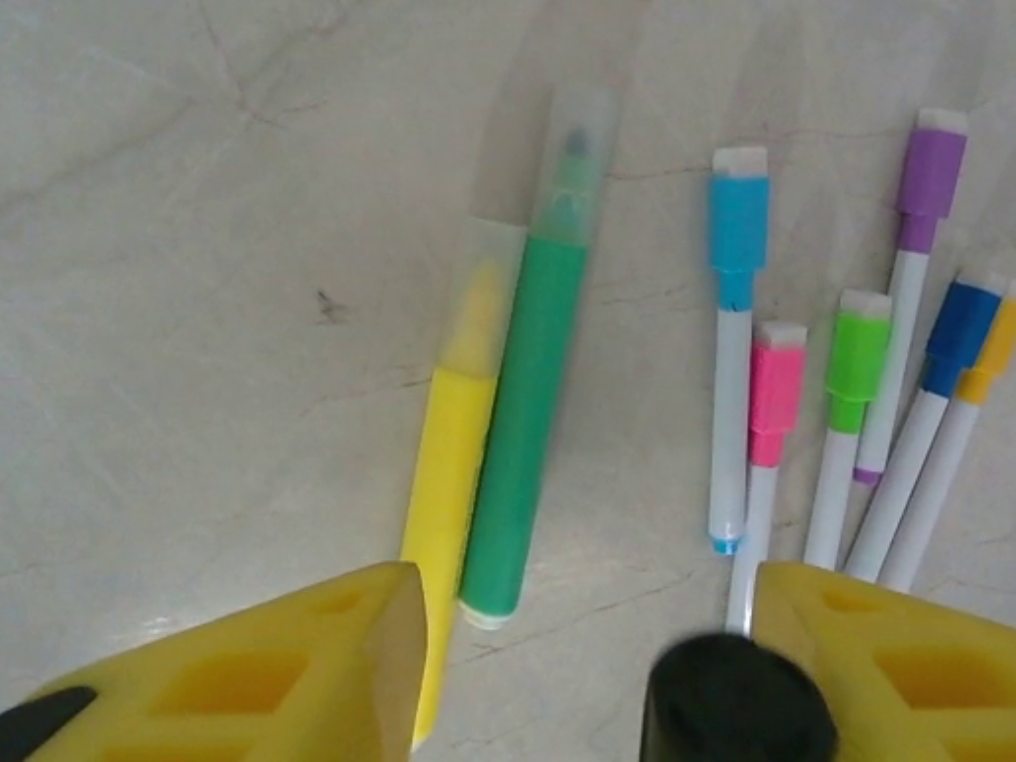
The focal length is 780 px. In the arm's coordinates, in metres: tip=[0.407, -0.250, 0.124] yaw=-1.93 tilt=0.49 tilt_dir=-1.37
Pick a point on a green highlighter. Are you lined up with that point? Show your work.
Green highlighter: pixel (531, 405)
Spot straight below the gripper: (409, 385)
Gap right in the picture ≈ 0.026 m
Gap up in the picture ≈ -0.005 m
Picture right, in the arm's axes = (cos(yaw), sin(yaw)) = (cos(-1.93), sin(-1.93)) = (-0.352, -0.936)
Picture up, in the arm's axes = (-sin(yaw), cos(yaw)) = (0.936, -0.352)
Move = gap right × picture right + gap up × picture up = 0.026 × (-0.352, -0.936) + (-0.005) × (0.936, -0.352) = (-0.014, -0.023) m
Goal = tip + move = (0.407, -0.250) + (-0.014, -0.023) = (0.393, -0.273) m
Length of the move = √((-0.014)² + (-0.023)²) = 0.027 m
Lined up (within 0.02 m)? 0.027 ≥ 0.02, so no
